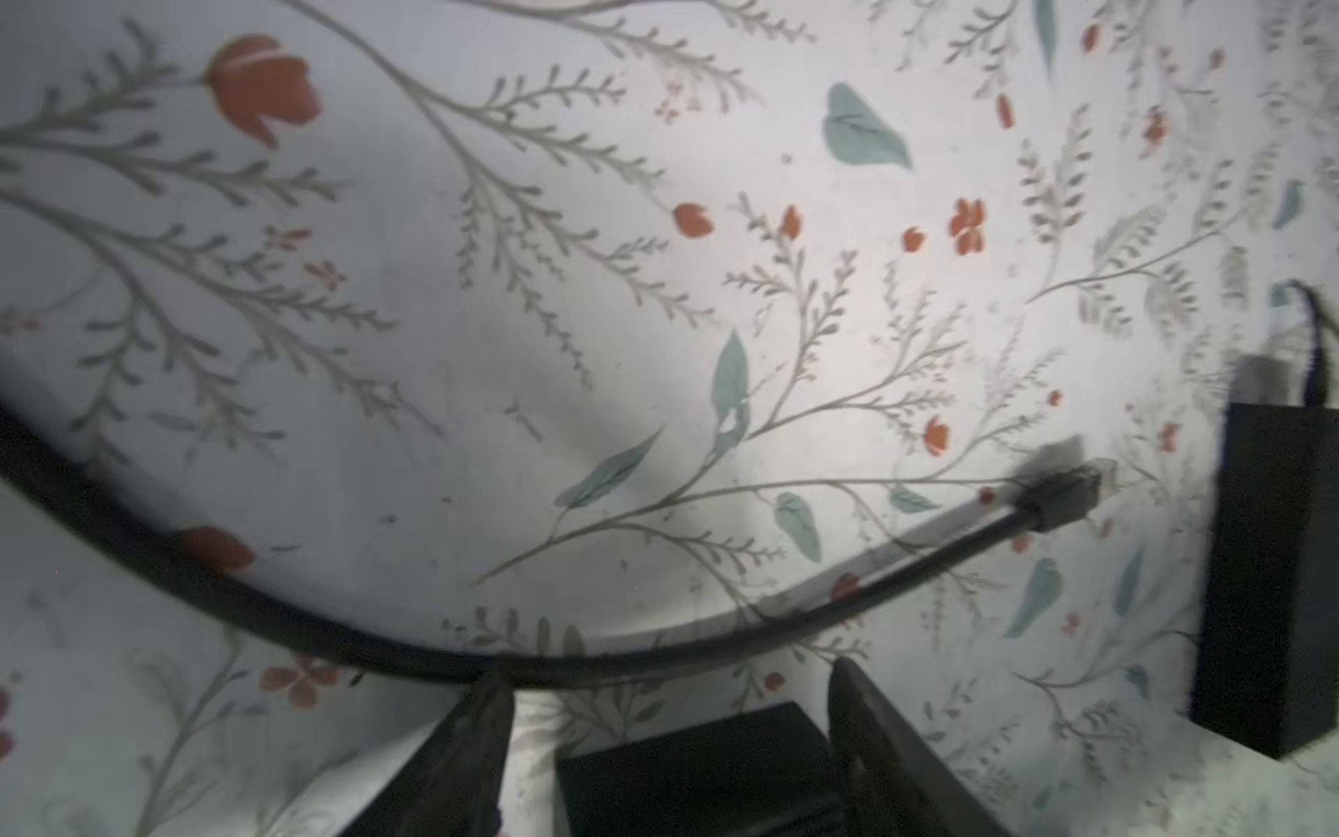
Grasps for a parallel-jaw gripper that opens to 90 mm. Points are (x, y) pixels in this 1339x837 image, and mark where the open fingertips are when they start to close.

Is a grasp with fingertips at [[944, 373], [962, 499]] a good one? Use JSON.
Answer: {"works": false, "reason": "misses"}

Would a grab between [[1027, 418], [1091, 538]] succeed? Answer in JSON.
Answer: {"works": true}

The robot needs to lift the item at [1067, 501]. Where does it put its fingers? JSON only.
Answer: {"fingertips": [[1027, 453], [1045, 557]]}

